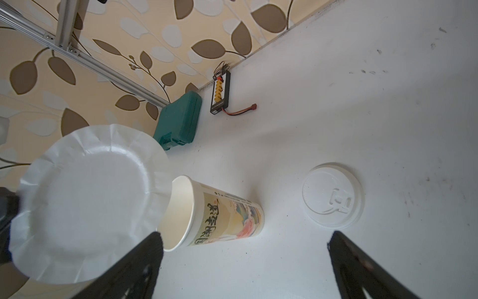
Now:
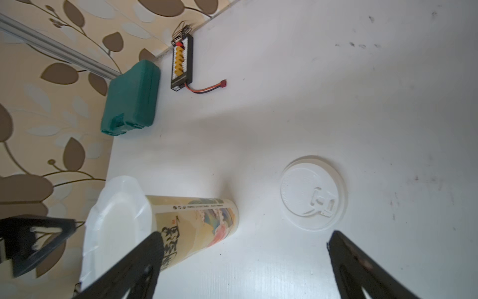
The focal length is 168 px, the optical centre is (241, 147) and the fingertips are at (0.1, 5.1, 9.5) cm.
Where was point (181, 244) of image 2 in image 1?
[219, 221]
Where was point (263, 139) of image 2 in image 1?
[287, 150]
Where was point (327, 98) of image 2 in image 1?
[343, 115]
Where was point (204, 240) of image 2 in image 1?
[235, 227]
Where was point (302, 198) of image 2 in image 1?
[322, 198]
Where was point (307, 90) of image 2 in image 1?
[326, 109]
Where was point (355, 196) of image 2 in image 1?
[371, 196]
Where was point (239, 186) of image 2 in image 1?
[265, 191]
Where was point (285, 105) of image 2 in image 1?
[307, 121]
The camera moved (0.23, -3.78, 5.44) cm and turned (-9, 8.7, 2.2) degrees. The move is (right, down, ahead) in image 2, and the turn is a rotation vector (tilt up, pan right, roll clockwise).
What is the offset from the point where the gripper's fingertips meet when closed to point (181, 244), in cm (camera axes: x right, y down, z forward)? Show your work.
Match in image 1: (219, 221)
Lens distortion: small
With the camera's turn undone = (219, 221) rotated by (9, -8.7, -2.2) degrees = (197, 194)
Disparity in y = 194 − 244 = -50 px
Pixels from centre = 194 − 147 = 47 px
Depth = (focal length × move down − pixels from centre × move ahead) ÷ disparity = (168 × (-3.78) − 47 × 5.44) ÷ (-50) = (-635.04 − 255.68) ÷ (-50) = -890.72 ÷ (-50) = 17.8 cm
Right of the camera ≈ -6.3 cm
Down from the camera ≈ 9.6 cm
From the fingertips = (right, down, depth) − fingertips = (-6.3, 9.6, 17.8) − (0.1, 5.1, 9.5) = (-6.4, 4.5, 8.3) cm
If I closed now, would that point be between the fingertips? no
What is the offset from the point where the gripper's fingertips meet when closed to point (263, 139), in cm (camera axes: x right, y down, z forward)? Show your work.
Match in image 1: (287, 150)
Lens distortion: small
With the camera's turn undone = (287, 150) rotated by (9, -8.7, -2.2) degrees = (260, 122)
Disparity in y = 122 − 139 = -17 px
Pixels from centre = 122 − 147 = -25 px
Depth = (focal length × move down − pixels from centre × move ahead) ÷ disparity = (168 × (-3.78) − (-25) × 5.44) ÷ (-17) = (-635.04 − (-136)) ÷ (-17) = -499.04 ÷ (-17) = 29.4 cm
Right of the camera = (x − centre x) × depth ÷ focal length = (263 − 241) × 29.4 ÷ 168 = 3.8 cm
Down from the camera = (y − centre y) × depth ÷ focal length = (139 − 147) × 29.4 ÷ 168 = -1.4 cm
From the fingertips = (right, down, depth) − fingertips = (3.8, -1.4, 29.4) − (0.1, 5.1, 9.5) = (3.7, -6.5, 19.9) cm
If I closed now, would that point be between the fingertips? no
